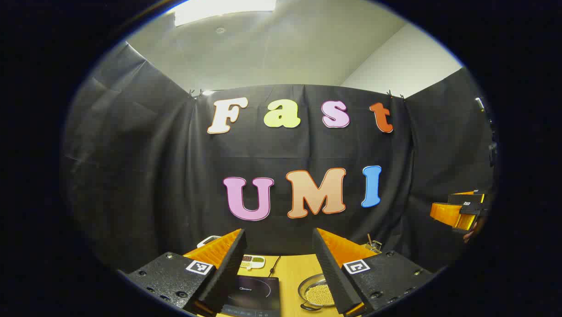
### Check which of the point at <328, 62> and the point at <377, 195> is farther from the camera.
the point at <328, 62>

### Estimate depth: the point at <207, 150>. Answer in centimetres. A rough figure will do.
around 86 cm

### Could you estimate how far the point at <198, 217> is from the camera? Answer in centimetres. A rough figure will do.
around 78 cm

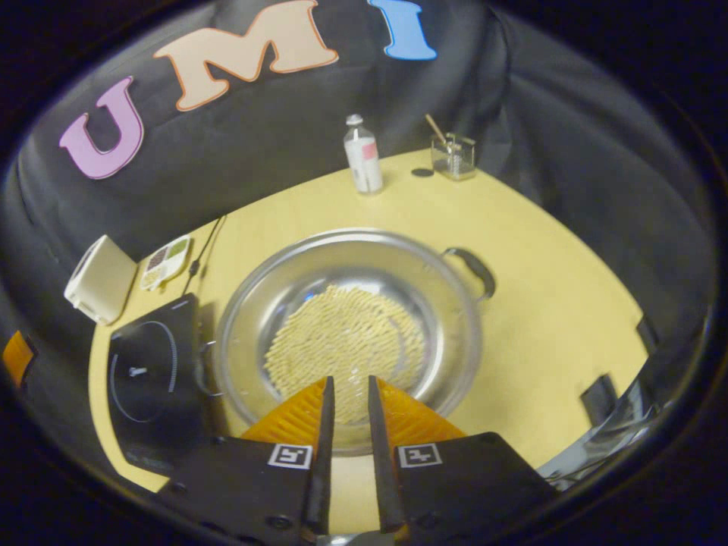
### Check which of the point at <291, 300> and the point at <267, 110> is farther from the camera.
the point at <267, 110>

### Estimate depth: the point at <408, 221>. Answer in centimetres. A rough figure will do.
around 42 cm

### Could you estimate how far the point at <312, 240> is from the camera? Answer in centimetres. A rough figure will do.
around 29 cm

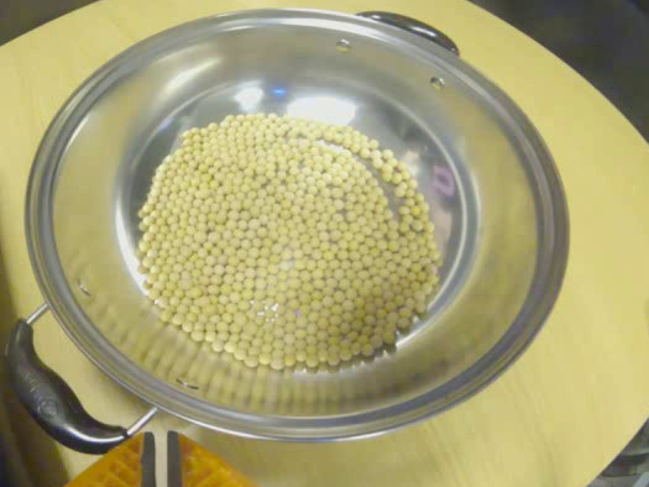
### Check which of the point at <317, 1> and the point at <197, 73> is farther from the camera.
the point at <317, 1>

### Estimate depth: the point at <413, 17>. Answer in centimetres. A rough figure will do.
around 41 cm

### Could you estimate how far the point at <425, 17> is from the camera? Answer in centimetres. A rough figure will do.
around 41 cm

